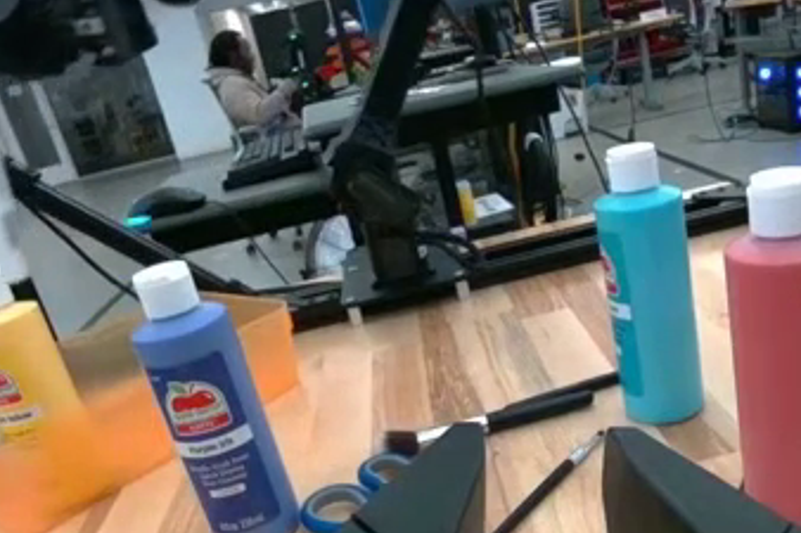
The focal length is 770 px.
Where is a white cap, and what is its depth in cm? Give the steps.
Position in the image: (783, 188)
Endpoints: (783, 167), (783, 238)
Size in pixels = 238 - 167 = 71 px
Actual size ≈ 2.9 cm
Depth = focal length × actual size / size in pixels = 770 × 2.9 / 71 = 31.5 cm
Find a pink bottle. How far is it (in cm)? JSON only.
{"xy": [792, 254], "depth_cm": 29.8}
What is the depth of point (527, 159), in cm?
170.8
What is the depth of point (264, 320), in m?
0.601
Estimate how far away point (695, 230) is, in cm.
77.0
